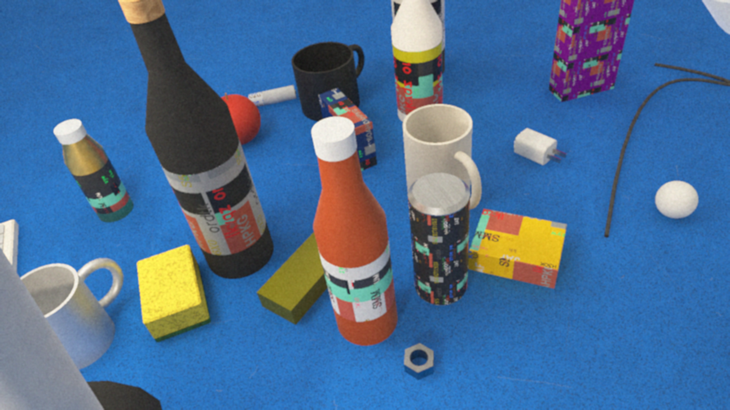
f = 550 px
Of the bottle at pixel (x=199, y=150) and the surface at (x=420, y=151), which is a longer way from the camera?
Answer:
the surface at (x=420, y=151)
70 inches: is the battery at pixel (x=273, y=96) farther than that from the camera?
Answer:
no
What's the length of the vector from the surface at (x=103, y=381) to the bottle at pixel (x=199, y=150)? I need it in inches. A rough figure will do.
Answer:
approx. 8 inches
